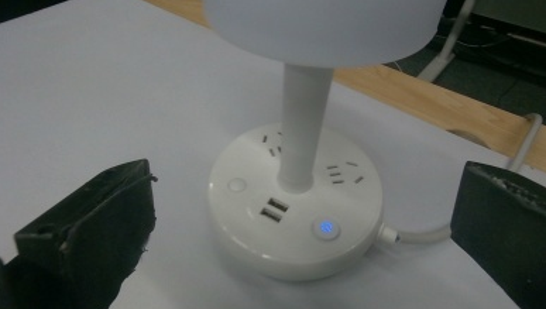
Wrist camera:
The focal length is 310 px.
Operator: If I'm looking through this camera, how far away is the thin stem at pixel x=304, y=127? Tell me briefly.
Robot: Looks like 6.2 inches.
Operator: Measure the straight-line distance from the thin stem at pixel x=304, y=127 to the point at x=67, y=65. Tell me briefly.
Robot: Looks like 12.5 inches.
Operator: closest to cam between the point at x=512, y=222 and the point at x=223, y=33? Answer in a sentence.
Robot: It's the point at x=512, y=222.
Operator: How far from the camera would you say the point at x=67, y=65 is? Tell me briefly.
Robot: Somewhere near 13.3 inches.
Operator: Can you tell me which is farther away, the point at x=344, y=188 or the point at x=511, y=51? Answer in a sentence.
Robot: The more distant is the point at x=511, y=51.
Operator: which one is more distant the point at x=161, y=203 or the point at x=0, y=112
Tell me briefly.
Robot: The point at x=0, y=112, I'd say.
